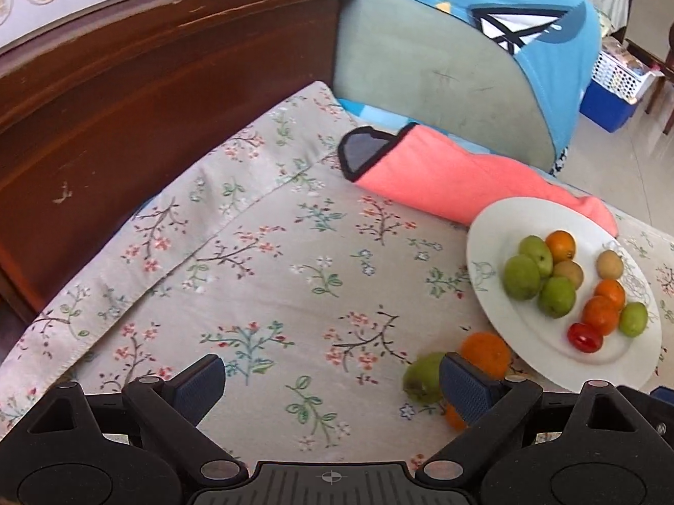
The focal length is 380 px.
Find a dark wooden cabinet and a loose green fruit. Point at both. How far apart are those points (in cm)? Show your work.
Dark wooden cabinet: at (128, 109), depth ~ 21.5 cm
Loose green fruit: at (422, 377), depth ~ 20.2 cm
Gap in the image plane ~ 25.2 cm
Depth gap = 21.5 - 20.2 = 1.3 cm
Distance = sqrt(gap in the image plane**2 + depth gap**2) = sqrt(25.2**2 + 1.3**2) = 25.2 cm
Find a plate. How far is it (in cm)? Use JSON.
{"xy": [496, 226], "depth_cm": 30.0}
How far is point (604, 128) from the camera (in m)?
1.332
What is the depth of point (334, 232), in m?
0.299
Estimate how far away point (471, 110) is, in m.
0.417
